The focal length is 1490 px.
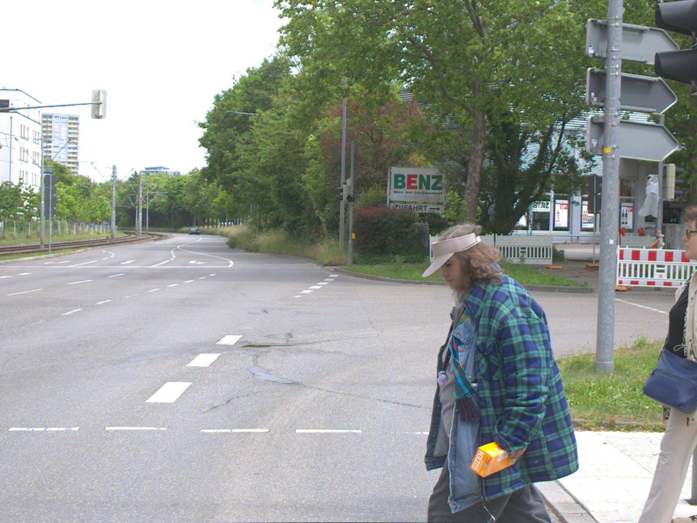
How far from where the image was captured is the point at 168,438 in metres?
10.9

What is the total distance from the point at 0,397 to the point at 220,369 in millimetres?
3028

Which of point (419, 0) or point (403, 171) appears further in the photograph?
point (403, 171)

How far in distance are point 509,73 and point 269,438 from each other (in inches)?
1558

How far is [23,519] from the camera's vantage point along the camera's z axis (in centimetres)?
784

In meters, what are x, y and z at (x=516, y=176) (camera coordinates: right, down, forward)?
(6.05, -3.02, 53.70)

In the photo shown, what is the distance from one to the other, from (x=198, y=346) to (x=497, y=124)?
2982 centimetres

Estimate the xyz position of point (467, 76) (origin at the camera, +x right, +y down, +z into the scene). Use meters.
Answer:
(3.60, -5.59, 45.37)

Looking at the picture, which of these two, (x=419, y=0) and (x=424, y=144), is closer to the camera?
(x=419, y=0)

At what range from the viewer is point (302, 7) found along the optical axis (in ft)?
149

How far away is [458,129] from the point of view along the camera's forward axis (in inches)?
1947

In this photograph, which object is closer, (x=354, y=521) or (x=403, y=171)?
(x=354, y=521)

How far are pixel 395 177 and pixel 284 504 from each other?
51.3m

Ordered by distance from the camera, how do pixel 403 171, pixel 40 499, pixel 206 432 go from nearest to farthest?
1. pixel 40 499
2. pixel 206 432
3. pixel 403 171

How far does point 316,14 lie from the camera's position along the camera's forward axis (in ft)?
142

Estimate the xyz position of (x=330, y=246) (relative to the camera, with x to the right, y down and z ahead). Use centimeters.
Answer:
(-78, -64, 6538)

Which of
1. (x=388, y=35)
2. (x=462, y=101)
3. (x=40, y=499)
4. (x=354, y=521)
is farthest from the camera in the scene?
(x=462, y=101)

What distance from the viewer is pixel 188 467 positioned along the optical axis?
9.61 meters

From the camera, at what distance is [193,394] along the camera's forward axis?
1337 cm

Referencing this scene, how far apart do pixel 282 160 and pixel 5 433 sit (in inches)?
2386

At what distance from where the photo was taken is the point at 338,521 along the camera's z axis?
25.9 feet

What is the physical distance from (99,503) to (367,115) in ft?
167

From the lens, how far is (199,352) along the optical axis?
1771cm
